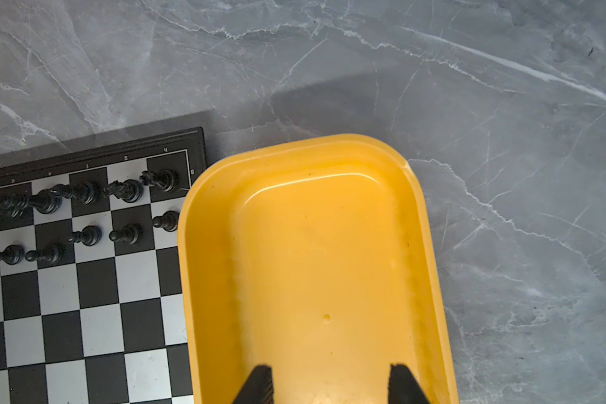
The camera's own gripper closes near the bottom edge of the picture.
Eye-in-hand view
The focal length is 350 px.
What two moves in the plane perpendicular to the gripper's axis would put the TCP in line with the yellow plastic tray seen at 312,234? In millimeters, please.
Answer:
11 mm left / 74 mm down
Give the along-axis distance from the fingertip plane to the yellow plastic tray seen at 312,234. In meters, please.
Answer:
0.175 m
